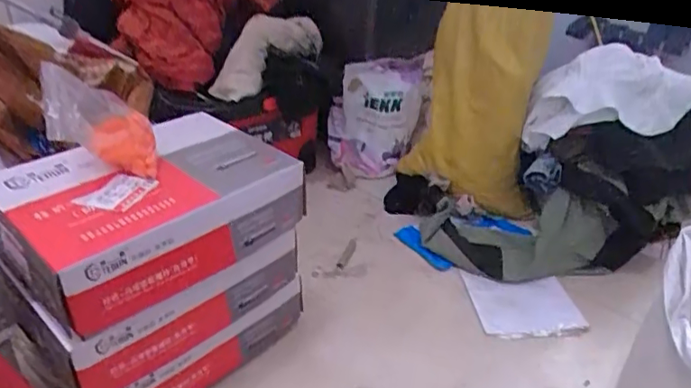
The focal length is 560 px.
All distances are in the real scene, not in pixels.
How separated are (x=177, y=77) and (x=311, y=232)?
1.319ft

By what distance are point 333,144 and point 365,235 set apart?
214mm

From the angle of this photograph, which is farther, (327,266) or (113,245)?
(327,266)

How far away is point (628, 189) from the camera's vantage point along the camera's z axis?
1.19 meters

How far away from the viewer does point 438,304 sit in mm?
1075

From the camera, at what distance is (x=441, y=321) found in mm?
1057

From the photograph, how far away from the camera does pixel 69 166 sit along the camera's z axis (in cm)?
74.8

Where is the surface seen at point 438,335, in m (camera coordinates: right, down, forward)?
(0.175, 0.264, 1.043)

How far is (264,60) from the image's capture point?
1.05 meters

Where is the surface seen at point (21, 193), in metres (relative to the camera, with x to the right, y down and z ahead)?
(-0.426, -0.001, 0.731)

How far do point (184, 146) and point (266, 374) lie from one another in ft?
1.38

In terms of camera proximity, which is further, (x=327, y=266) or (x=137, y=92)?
(x=327, y=266)

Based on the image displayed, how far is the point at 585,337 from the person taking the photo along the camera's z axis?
3.438ft

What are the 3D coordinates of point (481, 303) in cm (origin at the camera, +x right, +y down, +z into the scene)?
(26.6, 21.5, 109.1)

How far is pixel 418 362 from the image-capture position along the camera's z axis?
1.00 meters

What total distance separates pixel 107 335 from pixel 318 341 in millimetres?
420

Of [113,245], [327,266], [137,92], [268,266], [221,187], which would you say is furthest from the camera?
[327,266]

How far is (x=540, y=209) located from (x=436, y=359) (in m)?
0.51

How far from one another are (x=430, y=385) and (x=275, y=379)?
0.27 metres

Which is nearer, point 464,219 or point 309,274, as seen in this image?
point 309,274

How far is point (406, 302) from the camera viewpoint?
3.578ft

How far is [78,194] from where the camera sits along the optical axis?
70.7 cm

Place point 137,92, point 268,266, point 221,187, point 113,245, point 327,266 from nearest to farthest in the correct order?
point 113,245
point 221,187
point 268,266
point 137,92
point 327,266
